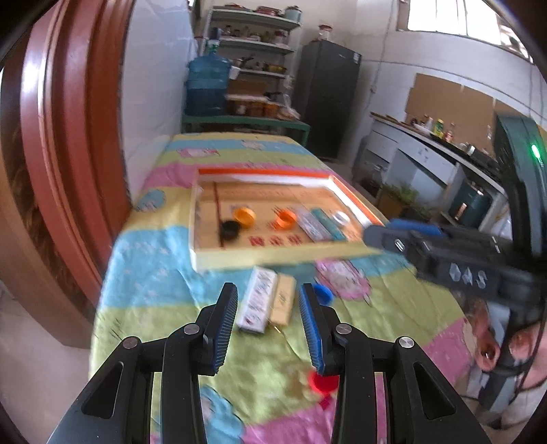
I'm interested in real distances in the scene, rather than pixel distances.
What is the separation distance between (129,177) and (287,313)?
1.058ft

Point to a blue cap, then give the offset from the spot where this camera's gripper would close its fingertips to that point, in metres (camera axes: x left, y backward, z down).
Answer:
(323,293), offset (-0.062, -0.098, 0.032)

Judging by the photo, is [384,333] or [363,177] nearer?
[384,333]

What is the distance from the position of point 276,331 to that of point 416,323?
0.622 ft

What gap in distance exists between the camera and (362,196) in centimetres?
48.3

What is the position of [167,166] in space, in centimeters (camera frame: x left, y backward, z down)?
(24.3, -44.5, -16.2)

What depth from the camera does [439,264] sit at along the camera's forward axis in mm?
78

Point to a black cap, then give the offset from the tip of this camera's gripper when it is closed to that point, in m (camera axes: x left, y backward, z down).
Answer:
(230, 230), offset (0.052, -0.147, -0.040)

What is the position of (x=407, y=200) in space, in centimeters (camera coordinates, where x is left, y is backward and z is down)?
(-100.2, -128.4, -24.6)

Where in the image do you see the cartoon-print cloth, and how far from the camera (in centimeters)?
(154, 273), 21.5 centimeters

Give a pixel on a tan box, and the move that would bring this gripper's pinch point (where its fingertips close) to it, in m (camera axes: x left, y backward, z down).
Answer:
(282, 299), offset (-0.013, -0.075, 0.031)

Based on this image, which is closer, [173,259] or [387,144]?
[173,259]

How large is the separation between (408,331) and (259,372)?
18.8 cm

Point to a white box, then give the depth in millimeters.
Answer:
[257, 299], 207 millimeters

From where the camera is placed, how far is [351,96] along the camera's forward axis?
196.5 centimetres

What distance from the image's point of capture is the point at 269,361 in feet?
0.543

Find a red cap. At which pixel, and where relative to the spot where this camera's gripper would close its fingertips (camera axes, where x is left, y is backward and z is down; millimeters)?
(323, 382), offset (-48, -18, 96)

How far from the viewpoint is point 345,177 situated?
2081 mm

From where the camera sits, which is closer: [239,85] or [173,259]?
[173,259]

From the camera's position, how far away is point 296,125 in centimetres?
122.4

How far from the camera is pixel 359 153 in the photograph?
1794 mm

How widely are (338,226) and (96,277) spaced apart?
43.4 cm

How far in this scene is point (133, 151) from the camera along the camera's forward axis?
0.973ft
